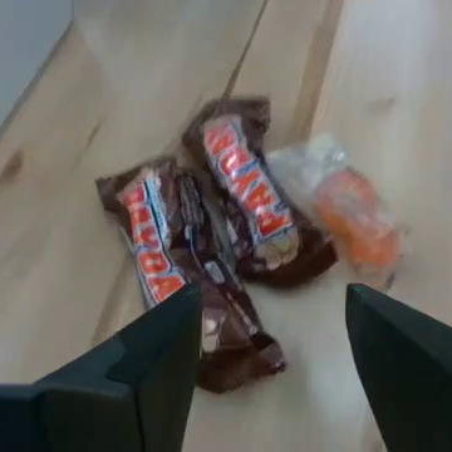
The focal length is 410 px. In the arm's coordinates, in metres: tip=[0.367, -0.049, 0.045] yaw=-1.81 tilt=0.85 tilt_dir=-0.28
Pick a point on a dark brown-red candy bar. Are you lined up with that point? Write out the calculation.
Dark brown-red candy bar: pixel (150, 195)
Where the gripper would land if lowered straight down: (264, 332)
Error right in the picture ≈ -0.042 m
Error up in the picture ≈ 0.049 m
Picture right, in the arm's axes = (cos(yaw), sin(yaw)) = (cos(-1.81), sin(-1.81)) = (-0.237, -0.972)
Picture up, in the arm's axes = (-sin(yaw), cos(yaw)) = (0.972, -0.237)
Move = error right * picture right + error up * picture up = -0.042 * (-0.237, -0.972) + 0.049 * (0.972, -0.237) = (0.058, 0.029) m
Target = tip + move = (0.367, -0.049) + (0.058, 0.029) = (0.425, -0.020) m
Length of the move = sqrt(0.058^2 + 0.029^2) = 0.065 m
Lined up (within 0.02 m)? 0.065 >= 0.02, so no
